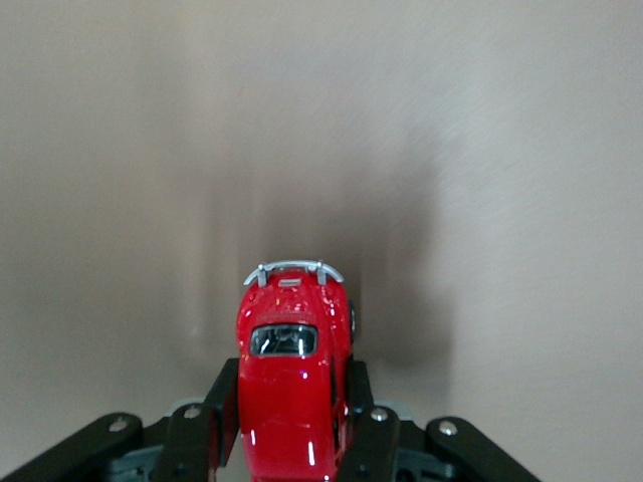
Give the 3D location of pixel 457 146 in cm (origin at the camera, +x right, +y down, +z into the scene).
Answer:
(5.4, -3.9, 15.5)

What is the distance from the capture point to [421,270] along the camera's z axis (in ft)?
0.53

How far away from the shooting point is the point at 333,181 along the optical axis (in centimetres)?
16.3

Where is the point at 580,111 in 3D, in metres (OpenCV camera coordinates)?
(0.099, -0.050, 0.148)

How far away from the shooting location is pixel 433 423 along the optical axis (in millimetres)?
111

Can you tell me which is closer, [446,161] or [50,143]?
[446,161]

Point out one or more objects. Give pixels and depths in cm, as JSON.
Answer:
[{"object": "red beetle toy", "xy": [292, 371], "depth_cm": 12.4}]

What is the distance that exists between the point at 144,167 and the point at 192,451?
125 millimetres

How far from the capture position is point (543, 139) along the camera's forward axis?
151 mm

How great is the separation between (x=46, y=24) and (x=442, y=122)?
0.581 ft

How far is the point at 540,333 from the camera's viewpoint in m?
0.16

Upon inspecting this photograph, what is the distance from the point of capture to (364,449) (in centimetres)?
9.5

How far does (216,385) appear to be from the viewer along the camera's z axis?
136 millimetres

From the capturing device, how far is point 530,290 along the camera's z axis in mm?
158

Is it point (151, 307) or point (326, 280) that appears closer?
point (326, 280)

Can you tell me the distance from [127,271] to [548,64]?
0.20 metres

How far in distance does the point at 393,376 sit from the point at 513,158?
103 mm
